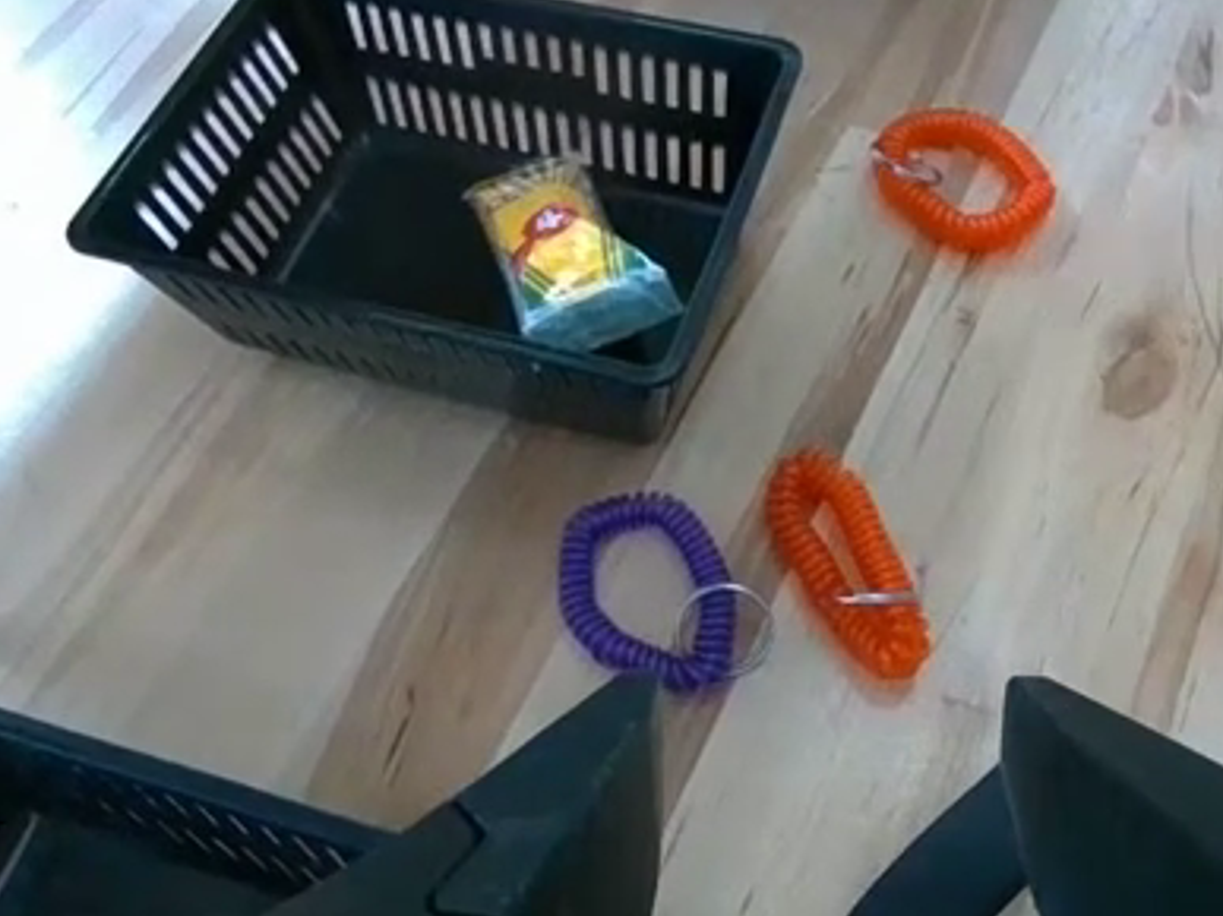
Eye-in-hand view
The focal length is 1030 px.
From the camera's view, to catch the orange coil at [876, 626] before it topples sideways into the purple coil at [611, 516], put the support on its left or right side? left
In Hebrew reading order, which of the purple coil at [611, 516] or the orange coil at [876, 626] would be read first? the orange coil
